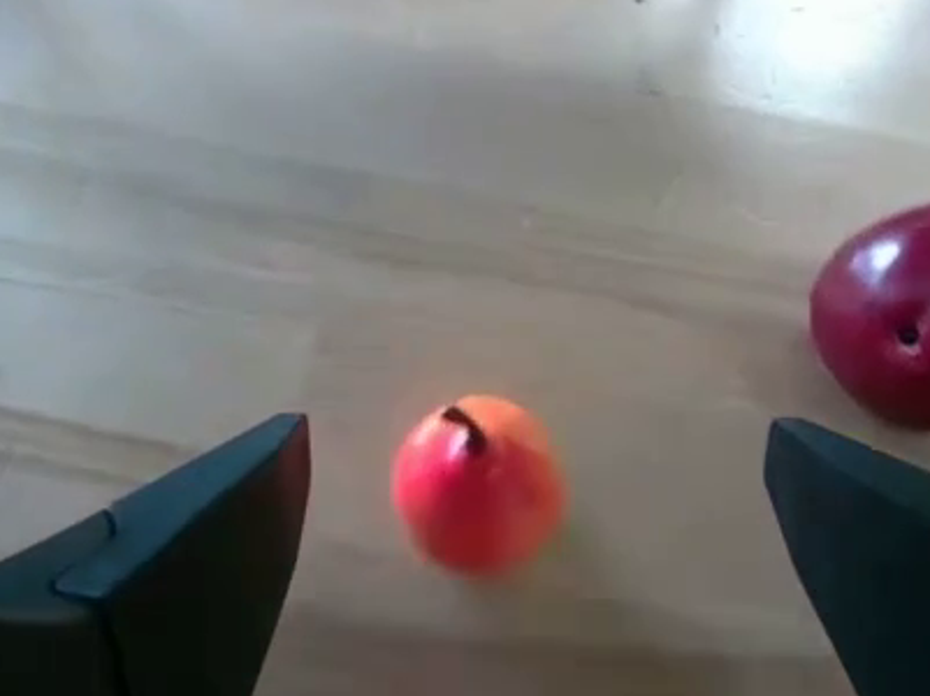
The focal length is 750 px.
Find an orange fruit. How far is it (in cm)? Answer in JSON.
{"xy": [476, 483], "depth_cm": 12.8}
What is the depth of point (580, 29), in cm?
21.3
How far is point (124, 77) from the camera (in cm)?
19.3
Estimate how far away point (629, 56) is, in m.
0.210
